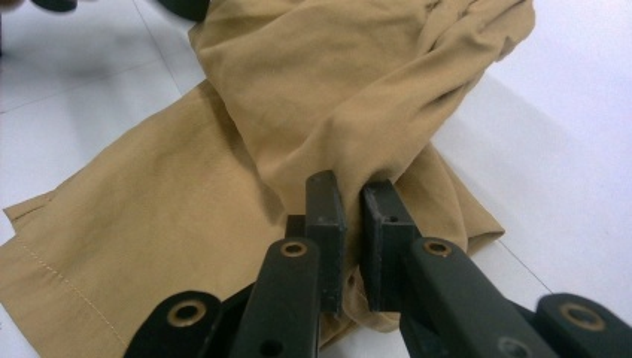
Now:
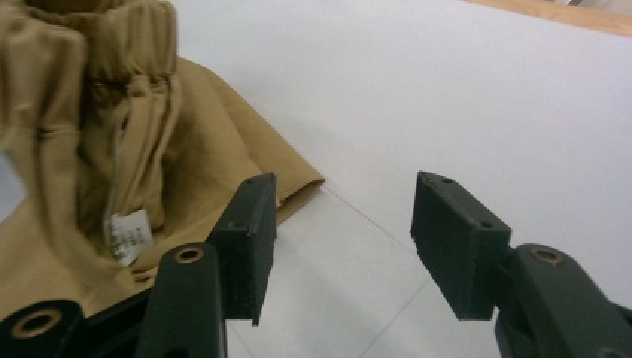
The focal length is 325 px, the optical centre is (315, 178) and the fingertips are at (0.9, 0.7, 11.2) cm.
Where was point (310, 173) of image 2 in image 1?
[488, 223]
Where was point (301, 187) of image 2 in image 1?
[475, 235]
